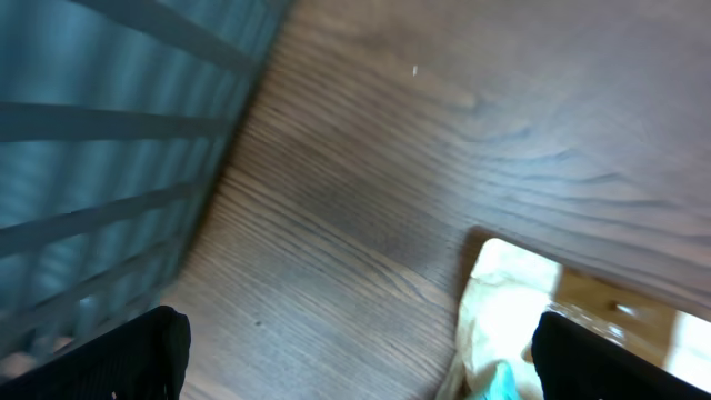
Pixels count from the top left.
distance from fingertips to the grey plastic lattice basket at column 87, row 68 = 5.4 inches
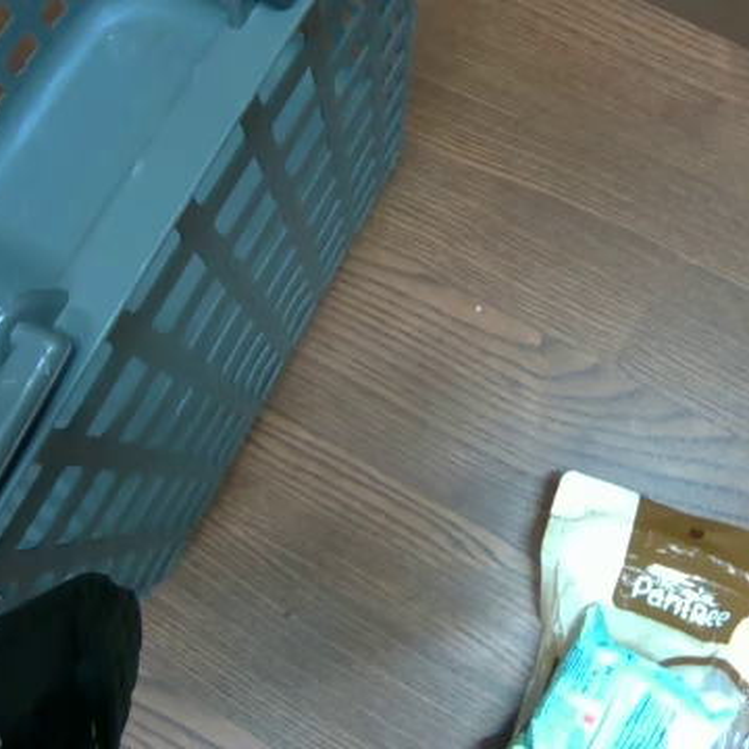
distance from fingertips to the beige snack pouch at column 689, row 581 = 11.7 inches
